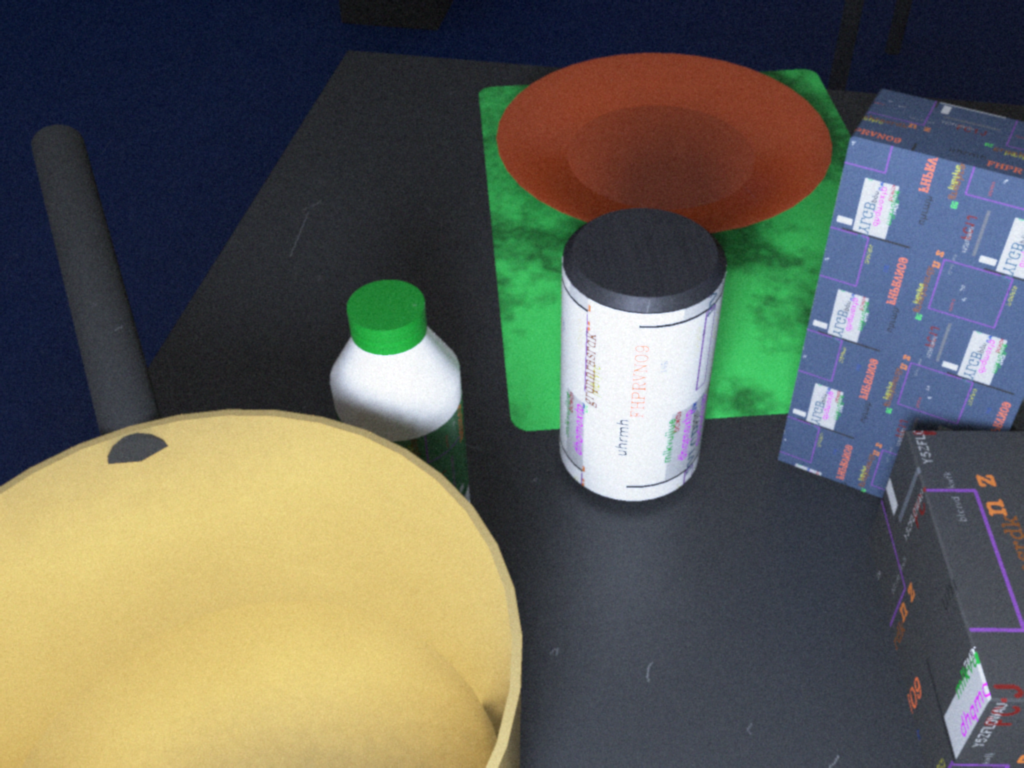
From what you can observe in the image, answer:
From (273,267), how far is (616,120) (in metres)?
0.252

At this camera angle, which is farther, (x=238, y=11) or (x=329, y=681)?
(x=238, y=11)

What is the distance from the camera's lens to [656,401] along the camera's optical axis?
1.488 ft

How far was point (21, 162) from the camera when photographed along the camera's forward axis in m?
1.844

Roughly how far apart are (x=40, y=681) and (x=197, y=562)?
0.071 m

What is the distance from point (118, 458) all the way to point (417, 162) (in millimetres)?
369

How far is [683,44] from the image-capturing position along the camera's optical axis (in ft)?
6.829

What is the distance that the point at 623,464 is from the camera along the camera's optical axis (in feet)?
1.580

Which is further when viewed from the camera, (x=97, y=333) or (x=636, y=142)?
(x=636, y=142)

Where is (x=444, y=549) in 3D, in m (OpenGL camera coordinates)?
(-0.024, -0.059, -0.390)

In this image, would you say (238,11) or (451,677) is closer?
(451,677)

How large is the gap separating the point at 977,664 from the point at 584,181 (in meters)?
0.400

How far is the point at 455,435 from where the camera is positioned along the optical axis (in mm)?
457

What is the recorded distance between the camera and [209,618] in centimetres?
46.1

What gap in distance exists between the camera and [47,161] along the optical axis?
0.463 metres

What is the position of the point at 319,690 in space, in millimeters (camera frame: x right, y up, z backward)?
(-76, -122, -436)

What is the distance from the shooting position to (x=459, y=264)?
632mm
